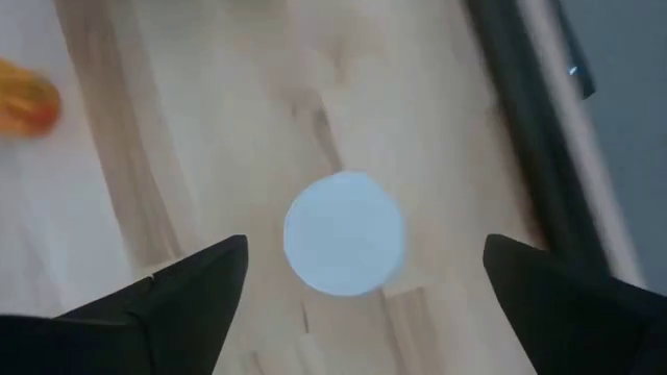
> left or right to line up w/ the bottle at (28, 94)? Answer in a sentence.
For alignment with the bottle at (28, 94), the direction of travel is left.
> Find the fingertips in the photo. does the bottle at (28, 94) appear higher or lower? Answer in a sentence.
In the photo, the bottle at (28, 94) appears higher than the fingertips.
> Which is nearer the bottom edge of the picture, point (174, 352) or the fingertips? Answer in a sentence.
Point (174, 352) is closer to the bottom edge than the fingertips.
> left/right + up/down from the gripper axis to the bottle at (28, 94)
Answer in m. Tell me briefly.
It's 0.173 m left and 0.041 m up.
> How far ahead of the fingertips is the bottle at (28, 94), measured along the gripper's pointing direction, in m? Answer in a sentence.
Depth-wise, along the approach, the bottle at (28, 94) lies in front of the fingers by 0.087 m.
